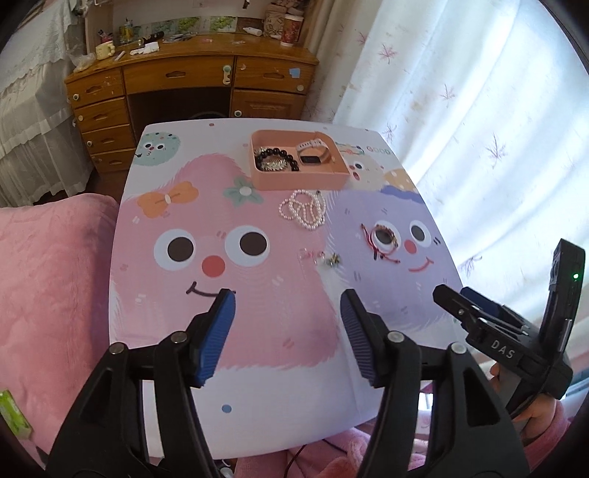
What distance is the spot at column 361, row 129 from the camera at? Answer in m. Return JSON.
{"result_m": 0.616}
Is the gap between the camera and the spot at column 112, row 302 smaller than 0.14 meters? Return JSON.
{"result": false}
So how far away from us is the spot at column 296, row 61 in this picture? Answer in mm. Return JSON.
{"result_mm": 747}
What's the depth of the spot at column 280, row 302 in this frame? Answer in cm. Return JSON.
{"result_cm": 30.9}
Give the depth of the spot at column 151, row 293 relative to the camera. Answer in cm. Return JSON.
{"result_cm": 27.0}
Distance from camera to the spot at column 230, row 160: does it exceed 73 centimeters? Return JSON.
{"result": false}
